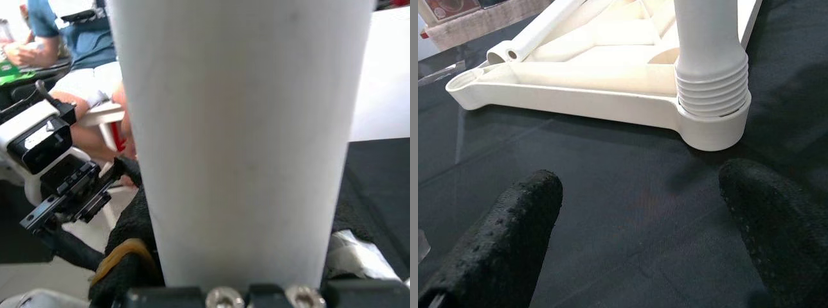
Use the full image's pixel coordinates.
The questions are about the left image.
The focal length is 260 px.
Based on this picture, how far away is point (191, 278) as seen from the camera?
6.8cm

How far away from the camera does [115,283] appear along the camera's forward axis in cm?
6.7

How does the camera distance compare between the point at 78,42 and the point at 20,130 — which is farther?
the point at 78,42

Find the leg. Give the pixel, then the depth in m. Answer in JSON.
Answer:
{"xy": [241, 129], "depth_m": 0.048}

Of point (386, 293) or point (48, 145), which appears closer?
point (386, 293)

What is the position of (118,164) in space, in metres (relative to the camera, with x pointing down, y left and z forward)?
(0.013, 0.087, 0.255)

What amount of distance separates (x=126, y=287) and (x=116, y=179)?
8.24 inches

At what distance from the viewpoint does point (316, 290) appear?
58mm

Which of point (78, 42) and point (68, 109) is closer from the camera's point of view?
point (68, 109)

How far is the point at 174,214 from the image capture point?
6.1 centimetres

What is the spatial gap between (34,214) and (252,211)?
21.4 cm

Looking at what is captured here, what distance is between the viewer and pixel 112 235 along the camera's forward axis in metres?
0.071

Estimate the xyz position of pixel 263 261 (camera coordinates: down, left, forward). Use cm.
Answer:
(2.7, -1.4, 6.2)

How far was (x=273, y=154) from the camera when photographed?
5.0 centimetres

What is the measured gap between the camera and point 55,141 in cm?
20.9

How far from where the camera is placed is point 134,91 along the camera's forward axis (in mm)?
53

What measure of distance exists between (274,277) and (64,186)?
0.200 metres

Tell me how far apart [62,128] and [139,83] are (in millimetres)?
189
